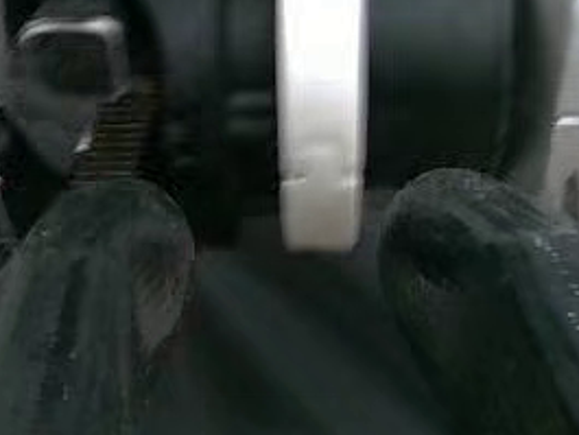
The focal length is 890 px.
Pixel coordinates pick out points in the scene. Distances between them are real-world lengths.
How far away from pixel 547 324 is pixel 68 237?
43mm

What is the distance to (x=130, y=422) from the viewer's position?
0.070 meters

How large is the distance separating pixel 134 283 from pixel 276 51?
0.032m

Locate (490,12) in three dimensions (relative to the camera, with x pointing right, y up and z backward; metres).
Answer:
(0.024, 0.024, -0.107)

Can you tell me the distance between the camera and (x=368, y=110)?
111mm

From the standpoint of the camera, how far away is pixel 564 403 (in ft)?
0.207

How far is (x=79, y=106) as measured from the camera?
10.2cm

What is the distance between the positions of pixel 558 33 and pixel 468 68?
1.1 cm

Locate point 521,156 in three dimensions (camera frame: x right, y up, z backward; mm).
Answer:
(29, 8, -115)

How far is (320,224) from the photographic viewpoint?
0.353 ft

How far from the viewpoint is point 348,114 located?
3.94 inches

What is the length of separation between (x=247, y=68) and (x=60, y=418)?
0.053 metres

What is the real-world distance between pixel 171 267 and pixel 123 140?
0.016 meters

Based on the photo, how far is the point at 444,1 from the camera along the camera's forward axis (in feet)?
0.350

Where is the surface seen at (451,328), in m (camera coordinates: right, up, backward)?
(0.015, -0.010, -0.084)

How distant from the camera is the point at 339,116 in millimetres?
100

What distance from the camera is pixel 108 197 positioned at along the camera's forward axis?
0.306 feet

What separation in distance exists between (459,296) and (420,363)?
0.018 metres
